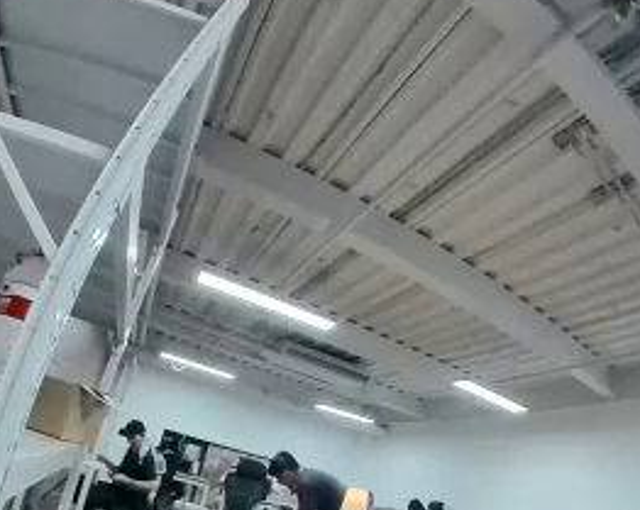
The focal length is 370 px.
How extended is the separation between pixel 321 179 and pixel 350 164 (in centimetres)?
23.4

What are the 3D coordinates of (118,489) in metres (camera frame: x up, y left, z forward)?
(-1.935, 1.690, 2.394)

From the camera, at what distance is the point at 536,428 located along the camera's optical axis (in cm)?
437.4

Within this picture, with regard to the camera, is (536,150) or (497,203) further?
(497,203)

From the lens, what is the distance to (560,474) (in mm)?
3697

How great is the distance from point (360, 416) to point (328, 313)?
2.001m

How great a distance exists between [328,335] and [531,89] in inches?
120.65

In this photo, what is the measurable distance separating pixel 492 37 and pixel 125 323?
195.9cm

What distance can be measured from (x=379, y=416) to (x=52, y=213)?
546.4 centimetres

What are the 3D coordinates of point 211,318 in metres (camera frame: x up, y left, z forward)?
(-0.790, 1.393, 4.566)

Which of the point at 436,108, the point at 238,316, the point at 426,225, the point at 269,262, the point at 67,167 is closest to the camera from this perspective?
the point at 67,167

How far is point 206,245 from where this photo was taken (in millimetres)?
3493

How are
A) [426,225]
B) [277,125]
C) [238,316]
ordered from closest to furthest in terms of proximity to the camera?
1. [277,125]
2. [426,225]
3. [238,316]

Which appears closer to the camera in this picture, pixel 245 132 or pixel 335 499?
pixel 335 499

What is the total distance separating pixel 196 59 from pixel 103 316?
81.4 cm

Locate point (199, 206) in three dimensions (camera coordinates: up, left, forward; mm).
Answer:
(434, 994, 3038)

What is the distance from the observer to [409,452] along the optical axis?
5142 millimetres

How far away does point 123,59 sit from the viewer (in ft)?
2.610

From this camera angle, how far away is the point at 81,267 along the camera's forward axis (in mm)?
363

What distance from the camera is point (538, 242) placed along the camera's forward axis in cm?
261.9

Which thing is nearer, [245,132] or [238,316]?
[245,132]

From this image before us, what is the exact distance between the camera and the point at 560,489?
11.672 ft

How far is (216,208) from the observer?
3034mm
